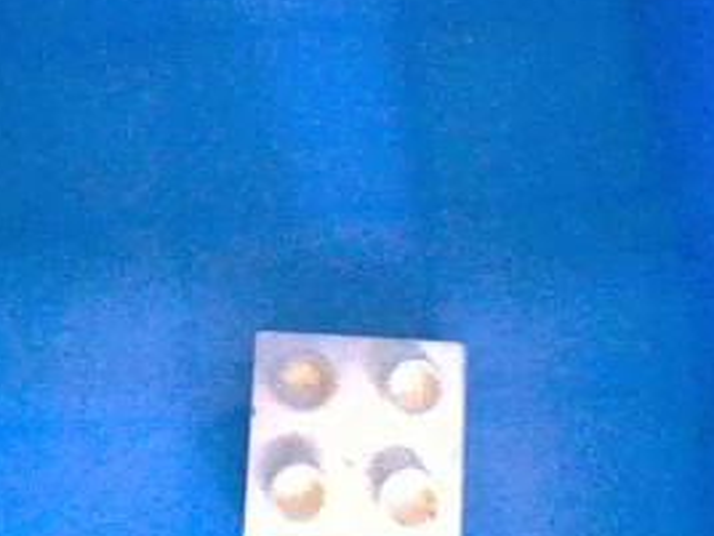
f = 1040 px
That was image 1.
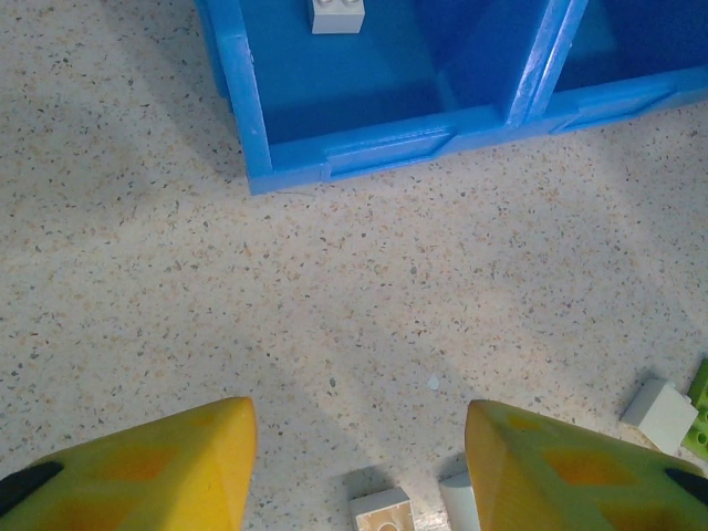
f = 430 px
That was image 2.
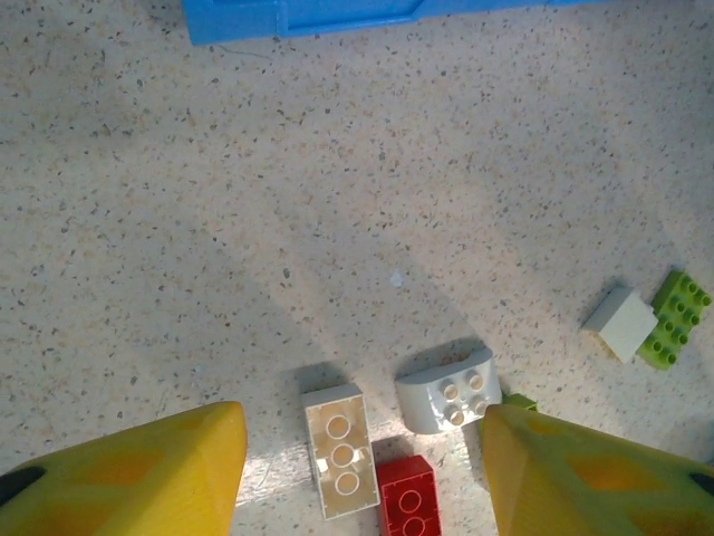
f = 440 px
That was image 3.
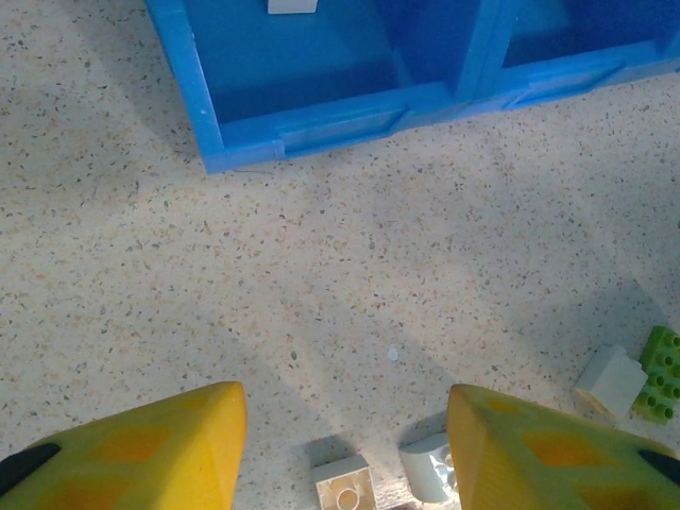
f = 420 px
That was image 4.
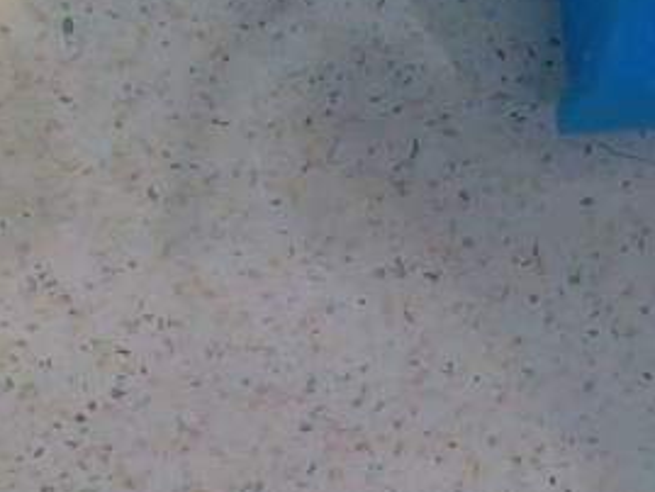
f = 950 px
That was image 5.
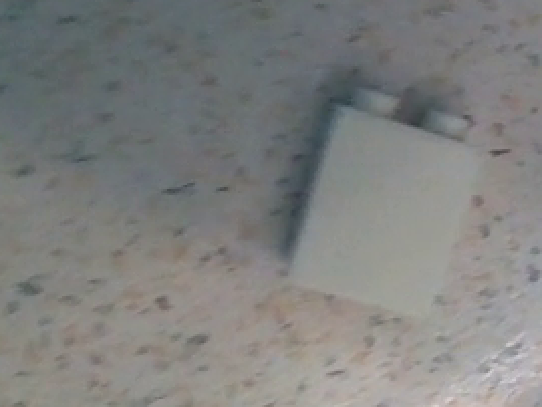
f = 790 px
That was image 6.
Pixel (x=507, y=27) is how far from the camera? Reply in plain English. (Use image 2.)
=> The camera is separated from pixel (x=507, y=27) by 8.5 inches.
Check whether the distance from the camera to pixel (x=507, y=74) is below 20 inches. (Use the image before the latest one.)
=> yep
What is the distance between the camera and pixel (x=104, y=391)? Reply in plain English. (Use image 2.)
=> In camera coordinates, pixel (x=104, y=391) has a depth of 9.2 inches.
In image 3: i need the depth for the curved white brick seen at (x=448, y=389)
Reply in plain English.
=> The distance from the camera to the curved white brick seen at (x=448, y=389) comes out to 9.6 inches.
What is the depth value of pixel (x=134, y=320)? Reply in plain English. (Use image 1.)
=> The depth at pixel (x=134, y=320) is 6.6 inches.
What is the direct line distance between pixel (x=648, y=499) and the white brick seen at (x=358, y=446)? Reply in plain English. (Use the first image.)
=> Taking depth into account, pixel (x=648, y=499) and the white brick seen at (x=358, y=446) are 2.1 inches apart.
